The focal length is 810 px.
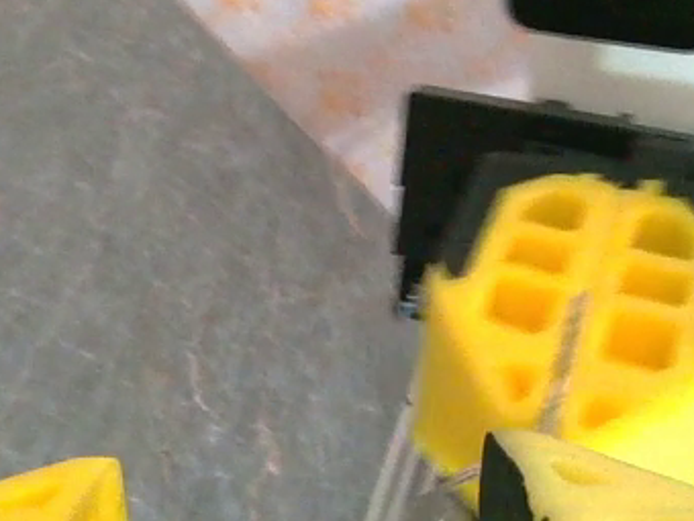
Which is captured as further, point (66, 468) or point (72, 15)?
point (72, 15)

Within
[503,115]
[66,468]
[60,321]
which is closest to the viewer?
[66,468]

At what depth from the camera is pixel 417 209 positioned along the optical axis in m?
0.192

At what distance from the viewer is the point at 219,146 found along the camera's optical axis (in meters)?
0.661

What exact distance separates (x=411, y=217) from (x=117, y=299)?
0.346 meters

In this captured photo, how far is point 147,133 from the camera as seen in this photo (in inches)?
23.80

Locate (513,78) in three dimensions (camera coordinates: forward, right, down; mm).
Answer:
(729, 151, -166)

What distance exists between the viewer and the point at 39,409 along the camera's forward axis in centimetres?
42.4

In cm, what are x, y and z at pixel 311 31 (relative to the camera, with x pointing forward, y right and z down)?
(76.1, -3.5, -22.2)

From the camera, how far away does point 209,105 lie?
2.241ft

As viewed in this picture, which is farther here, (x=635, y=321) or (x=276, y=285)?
(x=276, y=285)

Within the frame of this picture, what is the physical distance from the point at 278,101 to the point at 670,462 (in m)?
0.716

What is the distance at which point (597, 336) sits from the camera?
0.418ft

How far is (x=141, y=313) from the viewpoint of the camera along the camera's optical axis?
508 mm

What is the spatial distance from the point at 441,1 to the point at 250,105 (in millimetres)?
198

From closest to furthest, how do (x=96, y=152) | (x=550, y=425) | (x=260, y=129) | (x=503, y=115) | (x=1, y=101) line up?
(x=550, y=425) < (x=503, y=115) < (x=1, y=101) < (x=96, y=152) < (x=260, y=129)

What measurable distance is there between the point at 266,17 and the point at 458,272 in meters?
0.680

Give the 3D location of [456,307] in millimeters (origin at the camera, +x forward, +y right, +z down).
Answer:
(132, 17, 7)

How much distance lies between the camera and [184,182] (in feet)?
1.978

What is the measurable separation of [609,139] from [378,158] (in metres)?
0.645

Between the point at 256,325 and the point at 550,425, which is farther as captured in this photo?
the point at 256,325

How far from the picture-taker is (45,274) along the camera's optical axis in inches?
18.52

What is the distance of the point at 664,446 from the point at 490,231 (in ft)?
0.143
